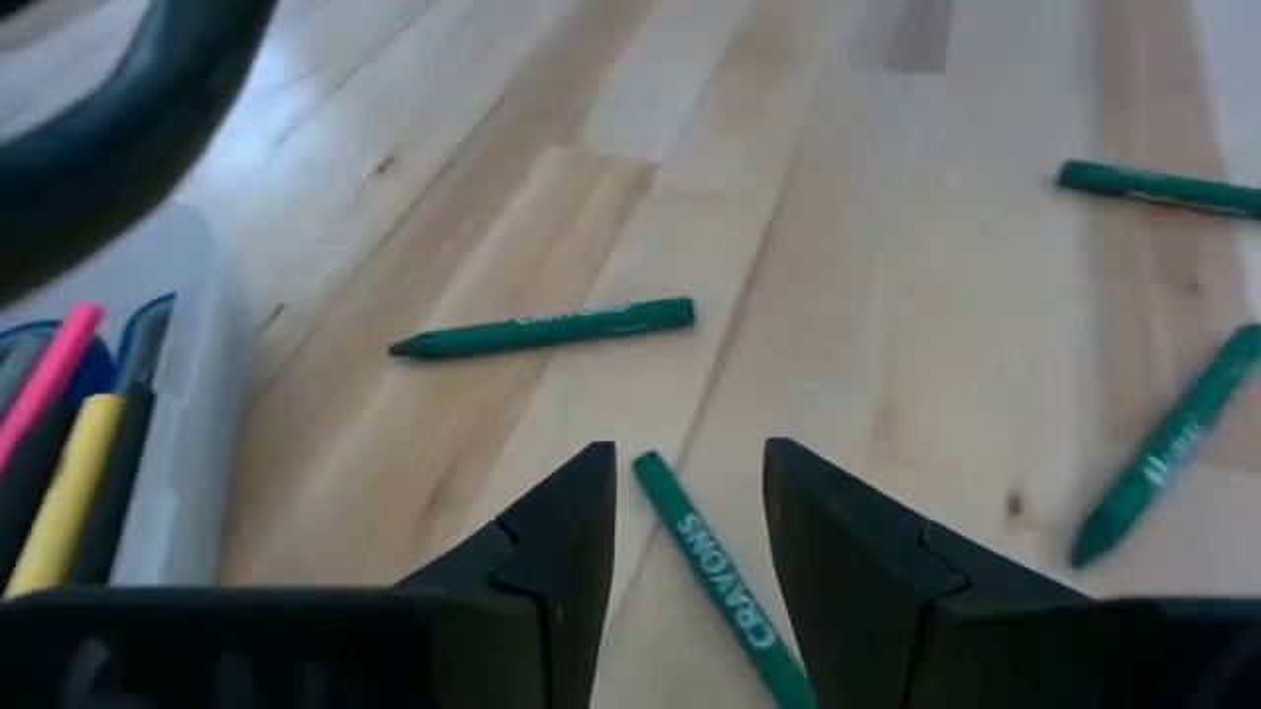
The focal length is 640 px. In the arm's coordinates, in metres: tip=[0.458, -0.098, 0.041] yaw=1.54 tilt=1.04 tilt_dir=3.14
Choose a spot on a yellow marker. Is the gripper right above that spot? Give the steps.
Yellow marker: pixel (50, 544)
Where the gripper would land: (689, 561)
Gap right in the picture ≈ -0.135 m
Gap up in the picture ≈ 0.000 m
Picture right, in the arm's axes = (cos(yaw), sin(yaw)) = (cos(1.54), sin(1.54)) = (0.031, 1.000)
Picture up, in the arm's axes = (-sin(yaw), cos(yaw)) = (-1.000, 0.031)
Move = gap right × picture right + gap up × picture up = -0.135 × (0.031, 1.000) + 0.000 × (-1.000, 0.031) = (-0.004, -0.135) m
New position = tip + move = (0.458, -0.098) + (-0.004, -0.135) = (0.454, -0.233) m
Distance to move = √((-0.004)² + (-0.135)²) = 0.135 m
Lined up (within 0.02 m)? 0.135 ≥ 0.02, so no
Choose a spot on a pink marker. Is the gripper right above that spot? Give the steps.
Pink marker: pixel (64, 355)
Where the gripper would land: (689, 561)
Gap right in the picture ≈ -0.164 m
Gap up in the picture ≈ 0.052 m
Picture right, in the arm's axes = (cos(yaw), sin(yaw)) = (cos(1.54), sin(1.54)) = (0.031, 1.000)
Picture up, in the arm's axes = (-sin(yaw), cos(yaw)) = (-1.000, 0.031)
Move = gap right × picture right + gap up × picture up = -0.164 × (0.031, 1.000) + 0.052 × (-1.000, 0.031) = (-0.057, -0.162) m
New position = tip + move = (0.458, -0.098) + (-0.057, -0.162) = (0.401, -0.260) m
Distance to move = √((-0.057)² + (-0.162)²) = 0.172 m
Lined up (within 0.02 m)? 0.172 ≥ 0.02, so no
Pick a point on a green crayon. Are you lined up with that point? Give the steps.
Green crayon: pixel (619, 322)
Where the gripper would land: (689, 561)
Gap right in the picture ≈ -0.016 m
Gap up in the picture ≈ 0.071 m
Picture right, in the arm's axes = (cos(yaw), sin(yaw)) = (cos(1.54), sin(1.54)) = (0.031, 1.000)
Picture up, in the arm's axes = (-sin(yaw), cos(yaw)) = (-1.000, 0.031)
Move = gap right × picture right + gap up × picture up = -0.016 × (0.031, 1.000) + 0.071 × (-1.000, 0.031) = (-0.071, -0.014) m
New position = tip + move = (0.458, -0.098) + (-0.071, -0.014) = (0.387, -0.112) m
Distance to move = √((-0.071)² + (-0.014)²) = 0.072 m
Lined up (within 0.02 m)? 0.072 ≥ 0.02, so no
